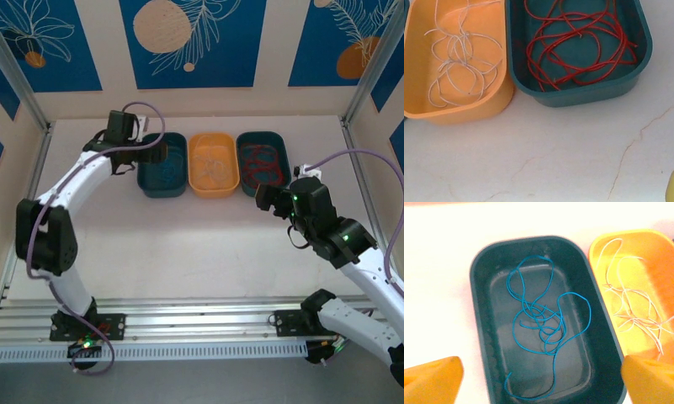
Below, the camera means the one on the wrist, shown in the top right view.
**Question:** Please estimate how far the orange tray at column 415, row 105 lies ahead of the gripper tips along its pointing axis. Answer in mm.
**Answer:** 278 mm

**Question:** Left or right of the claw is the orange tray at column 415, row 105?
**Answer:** Left

